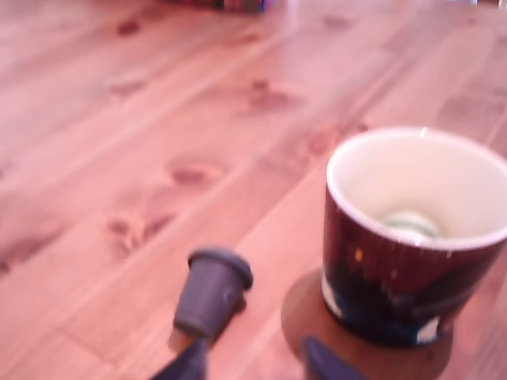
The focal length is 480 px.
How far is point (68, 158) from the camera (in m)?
0.360
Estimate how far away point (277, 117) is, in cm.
40.2
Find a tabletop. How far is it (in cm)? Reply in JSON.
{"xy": [48, 198], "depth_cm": 32.6}
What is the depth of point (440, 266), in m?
0.188
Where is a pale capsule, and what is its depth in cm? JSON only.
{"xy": [409, 222], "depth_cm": 24.9}
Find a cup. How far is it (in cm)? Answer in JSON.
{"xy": [418, 243], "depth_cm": 18.2}
